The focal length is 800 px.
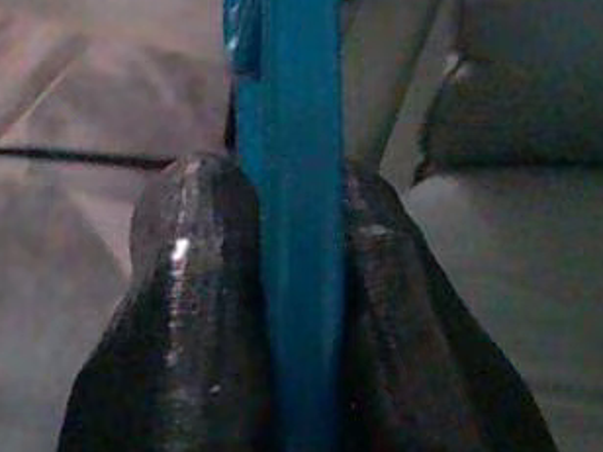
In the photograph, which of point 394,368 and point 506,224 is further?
point 506,224

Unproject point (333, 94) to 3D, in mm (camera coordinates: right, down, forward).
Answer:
(3, -12, 73)

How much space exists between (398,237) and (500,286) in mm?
367

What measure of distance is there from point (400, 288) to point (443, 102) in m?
0.416

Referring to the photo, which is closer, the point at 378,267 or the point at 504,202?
the point at 378,267

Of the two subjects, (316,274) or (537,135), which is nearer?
(316,274)

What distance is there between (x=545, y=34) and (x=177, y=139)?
2.029 feet

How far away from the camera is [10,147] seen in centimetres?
90.9

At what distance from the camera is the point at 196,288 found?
0.065m

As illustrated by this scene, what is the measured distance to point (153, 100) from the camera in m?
1.022

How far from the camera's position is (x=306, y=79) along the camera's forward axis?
0.237 feet

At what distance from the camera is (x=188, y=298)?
0.210 ft

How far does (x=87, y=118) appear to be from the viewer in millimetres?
980

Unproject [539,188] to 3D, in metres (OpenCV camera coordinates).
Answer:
(0.131, -0.022, 0.461)

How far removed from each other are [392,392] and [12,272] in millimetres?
833

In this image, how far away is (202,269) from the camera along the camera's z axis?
67mm

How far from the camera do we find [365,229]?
73 millimetres

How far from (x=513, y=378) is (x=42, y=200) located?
0.883 meters

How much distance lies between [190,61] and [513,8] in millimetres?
703

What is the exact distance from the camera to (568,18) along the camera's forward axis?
0.440 metres

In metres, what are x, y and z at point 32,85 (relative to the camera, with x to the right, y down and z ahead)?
(-0.351, -0.184, 0.994)
